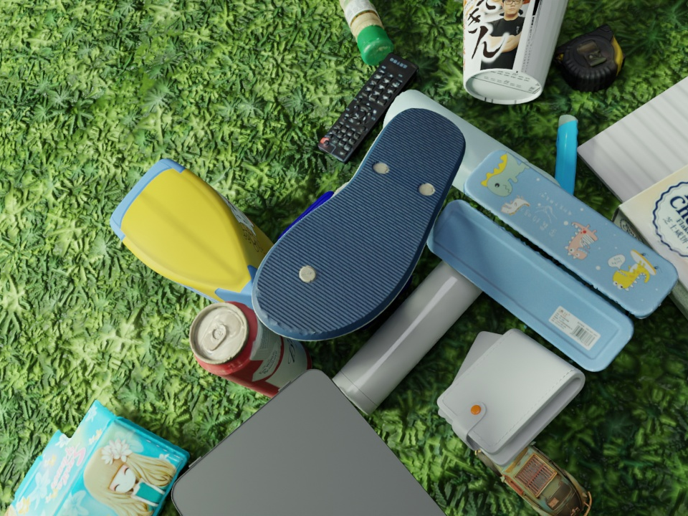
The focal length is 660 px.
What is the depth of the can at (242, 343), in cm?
63.8
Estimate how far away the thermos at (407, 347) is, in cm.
67.0
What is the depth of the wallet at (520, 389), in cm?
62.7
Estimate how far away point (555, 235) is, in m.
0.59
